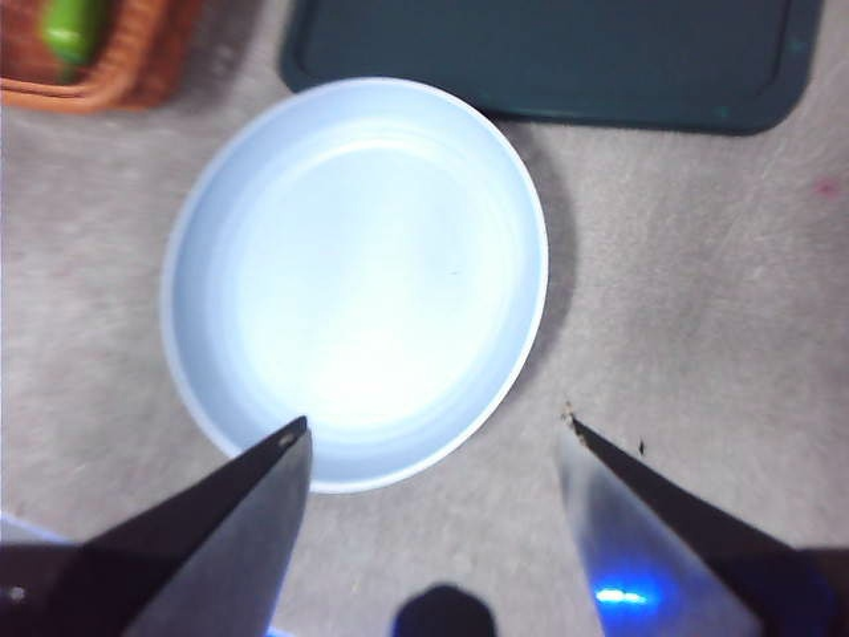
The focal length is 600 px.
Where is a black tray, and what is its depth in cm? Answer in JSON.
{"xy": [687, 65], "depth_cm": 27.5}
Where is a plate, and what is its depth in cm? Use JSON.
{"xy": [354, 275], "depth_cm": 31.2}
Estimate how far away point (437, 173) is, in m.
0.31
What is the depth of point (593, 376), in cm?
26.8
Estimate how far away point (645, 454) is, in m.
0.26
